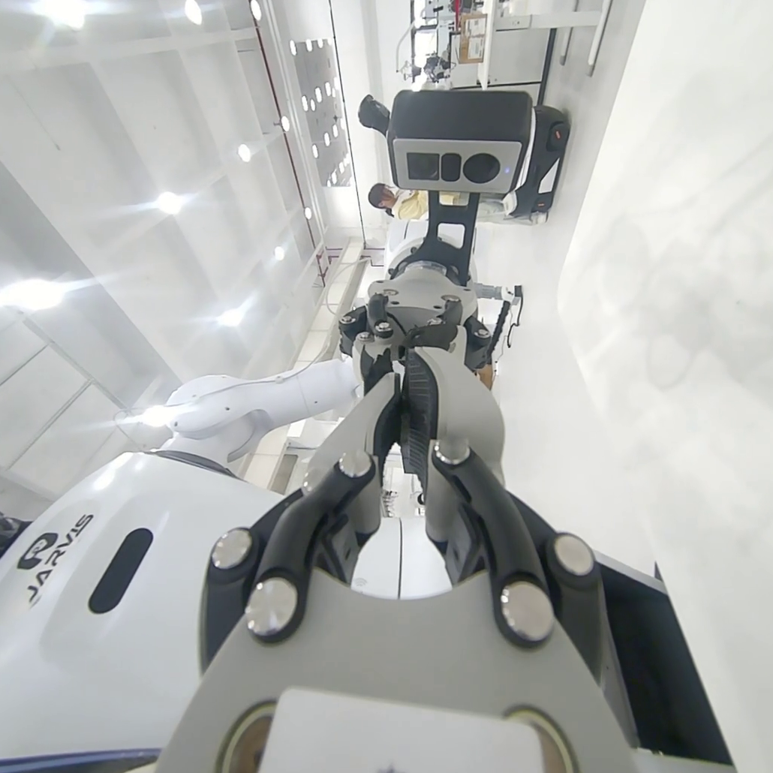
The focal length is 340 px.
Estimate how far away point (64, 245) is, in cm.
335.5
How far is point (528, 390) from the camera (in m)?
3.098
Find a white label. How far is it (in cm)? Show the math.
Position in the image: (329, 741)
Edge pixels: (268, 740), (538, 740)
Size in pixels = 538 - 268 = 270 px
True size ≈ 3.6 cm
Depth = focal length · true size / size in pixels = 340 · 3.6 / 270 = 4.5 cm
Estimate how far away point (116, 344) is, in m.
3.845
